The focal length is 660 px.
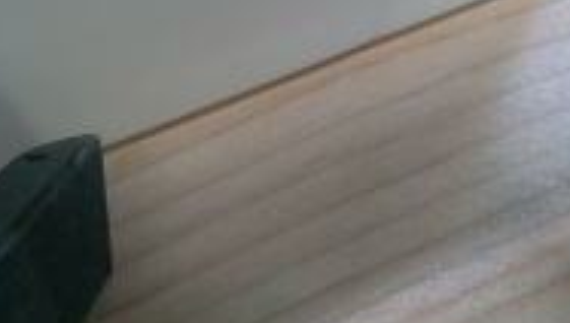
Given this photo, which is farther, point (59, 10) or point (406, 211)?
point (406, 211)

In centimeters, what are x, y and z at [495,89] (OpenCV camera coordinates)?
(3.8, -1.3, 11.8)

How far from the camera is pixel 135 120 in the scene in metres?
0.10

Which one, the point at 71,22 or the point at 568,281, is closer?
the point at 71,22

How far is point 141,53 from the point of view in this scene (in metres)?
0.09

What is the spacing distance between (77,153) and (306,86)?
0.04 meters

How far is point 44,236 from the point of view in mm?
73

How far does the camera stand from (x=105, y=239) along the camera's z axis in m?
0.10

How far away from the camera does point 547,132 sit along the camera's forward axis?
11.4cm

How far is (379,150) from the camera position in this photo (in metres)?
0.11

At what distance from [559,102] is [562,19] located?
1.9cm

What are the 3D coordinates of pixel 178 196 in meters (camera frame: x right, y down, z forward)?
(-0.017, 0.006, 0.109)

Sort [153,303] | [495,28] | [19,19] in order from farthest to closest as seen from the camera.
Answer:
1. [495,28]
2. [153,303]
3. [19,19]

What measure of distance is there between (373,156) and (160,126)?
0.04m

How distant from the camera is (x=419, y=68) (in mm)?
120

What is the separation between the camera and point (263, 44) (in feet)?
0.33

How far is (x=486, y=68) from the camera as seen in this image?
0.395ft

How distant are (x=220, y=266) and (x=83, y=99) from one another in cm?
3.3

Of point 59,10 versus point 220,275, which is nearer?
point 59,10

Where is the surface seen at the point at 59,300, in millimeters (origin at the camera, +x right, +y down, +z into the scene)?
(-26, 16, 77)

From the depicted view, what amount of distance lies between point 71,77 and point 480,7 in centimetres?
7.9

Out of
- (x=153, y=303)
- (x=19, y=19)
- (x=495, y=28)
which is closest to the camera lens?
(x=19, y=19)
